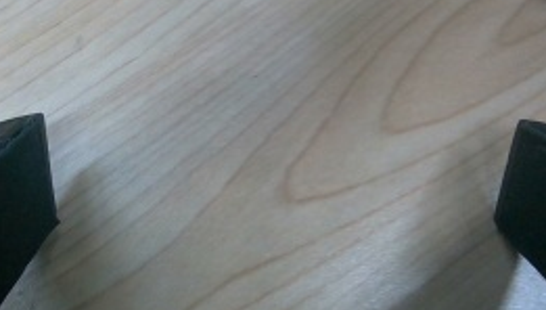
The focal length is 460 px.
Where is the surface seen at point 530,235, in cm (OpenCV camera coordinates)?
(4.4, 1.4, 8.3)

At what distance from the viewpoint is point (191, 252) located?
0.308 feet

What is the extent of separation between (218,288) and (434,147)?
0.184ft

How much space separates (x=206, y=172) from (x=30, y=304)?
0.143ft

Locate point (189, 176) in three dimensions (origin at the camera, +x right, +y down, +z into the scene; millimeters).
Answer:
(-18, 5, 99)

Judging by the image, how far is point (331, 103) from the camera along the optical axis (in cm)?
10.7

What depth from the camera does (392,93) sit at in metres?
0.109

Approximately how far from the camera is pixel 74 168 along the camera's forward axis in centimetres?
9.7

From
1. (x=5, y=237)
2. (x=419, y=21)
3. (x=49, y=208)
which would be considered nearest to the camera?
(x=5, y=237)

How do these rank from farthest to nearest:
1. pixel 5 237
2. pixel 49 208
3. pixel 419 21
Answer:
pixel 419 21, pixel 49 208, pixel 5 237

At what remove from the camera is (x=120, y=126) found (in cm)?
10.1

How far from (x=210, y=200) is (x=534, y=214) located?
6.0 centimetres

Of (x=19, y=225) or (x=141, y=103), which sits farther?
(x=141, y=103)

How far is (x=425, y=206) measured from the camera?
10.1 cm

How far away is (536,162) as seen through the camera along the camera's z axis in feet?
0.262

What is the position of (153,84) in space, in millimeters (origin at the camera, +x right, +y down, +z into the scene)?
(-28, -17, 105)

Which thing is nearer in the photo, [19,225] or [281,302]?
[19,225]

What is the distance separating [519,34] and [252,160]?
7.5 cm

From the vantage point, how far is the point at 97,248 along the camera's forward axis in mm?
93

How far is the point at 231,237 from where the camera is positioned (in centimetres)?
9.5

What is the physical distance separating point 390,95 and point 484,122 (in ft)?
0.072

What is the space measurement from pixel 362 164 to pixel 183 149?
4.0 centimetres

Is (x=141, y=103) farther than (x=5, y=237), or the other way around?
(x=141, y=103)
